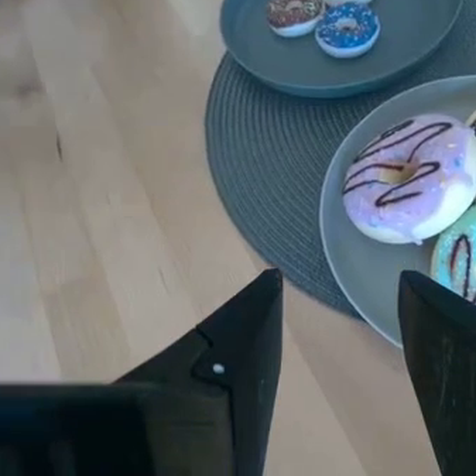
Along the tool's pointing axis, how far past the tip is the smaller grey plate at <418, 38>? Reply in plain English. Measured along the approach axis, the fingertips are short of the smaller grey plate at <418, 38> by 28.7cm.
How far must the end effector travel sideways and vertically to aim directly at the smaller grey plate at <418, 38>? Reply in plain English. The in-plane displacement between the gripper axis and the smaller grey plate at <418, 38> amounts to 7.8cm to the right and 6.4cm up.
